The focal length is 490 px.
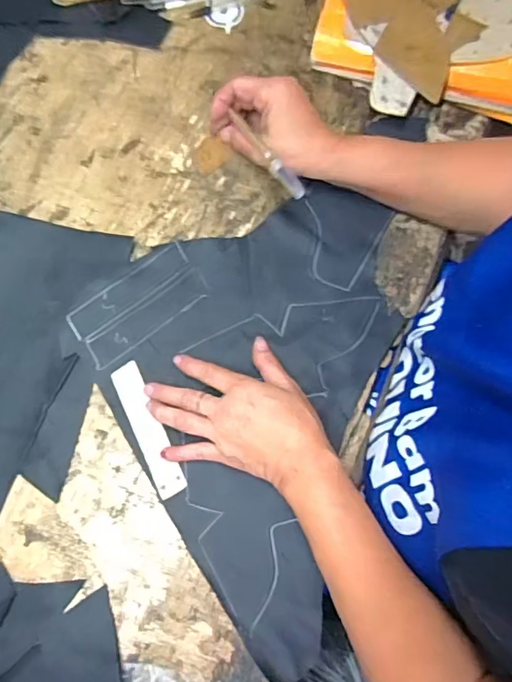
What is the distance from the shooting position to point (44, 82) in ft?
1.666

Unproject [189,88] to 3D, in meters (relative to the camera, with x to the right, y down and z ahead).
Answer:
(-0.069, -0.249, 0.514)

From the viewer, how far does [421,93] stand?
48.1 cm

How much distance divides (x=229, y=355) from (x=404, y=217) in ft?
0.678

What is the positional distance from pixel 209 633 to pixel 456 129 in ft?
1.654

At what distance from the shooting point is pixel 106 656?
1.129 ft

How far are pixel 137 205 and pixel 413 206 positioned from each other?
0.249m

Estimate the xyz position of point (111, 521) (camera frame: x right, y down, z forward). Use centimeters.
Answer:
(-12.0, 15.1, 38.6)

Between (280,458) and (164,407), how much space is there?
10.2cm

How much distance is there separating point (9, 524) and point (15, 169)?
33.6 centimetres

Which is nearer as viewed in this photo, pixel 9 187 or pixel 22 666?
pixel 22 666

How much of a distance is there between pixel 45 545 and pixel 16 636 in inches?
2.71

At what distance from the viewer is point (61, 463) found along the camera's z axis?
1.302ft

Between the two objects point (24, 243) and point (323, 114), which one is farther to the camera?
point (323, 114)

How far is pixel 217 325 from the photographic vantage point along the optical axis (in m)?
0.440

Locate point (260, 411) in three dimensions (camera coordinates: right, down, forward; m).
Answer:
(0.003, 0.055, 0.372)

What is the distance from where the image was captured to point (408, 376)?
0.392 metres

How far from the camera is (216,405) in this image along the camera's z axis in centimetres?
38.5

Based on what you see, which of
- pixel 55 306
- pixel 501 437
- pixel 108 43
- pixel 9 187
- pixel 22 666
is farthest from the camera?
pixel 108 43

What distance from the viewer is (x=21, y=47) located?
0.517m

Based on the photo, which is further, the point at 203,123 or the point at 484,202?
the point at 203,123

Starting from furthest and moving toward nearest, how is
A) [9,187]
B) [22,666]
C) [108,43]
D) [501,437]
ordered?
[108,43] → [9,187] → [22,666] → [501,437]

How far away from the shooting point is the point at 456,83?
493 millimetres
